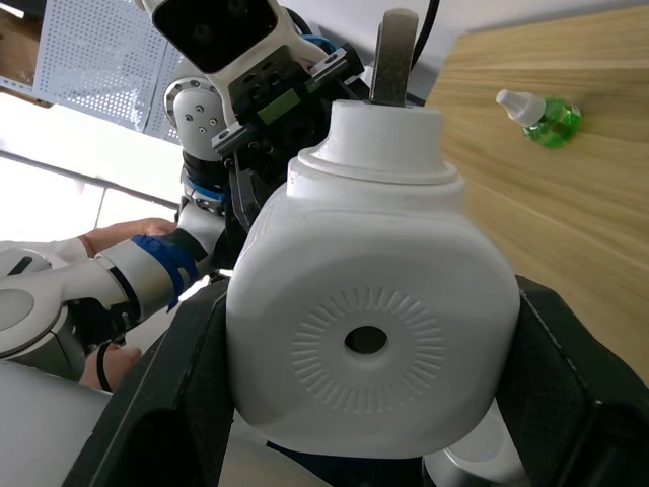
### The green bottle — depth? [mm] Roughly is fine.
Maybe 369 mm.

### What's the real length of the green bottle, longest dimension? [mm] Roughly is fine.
close to 82 mm

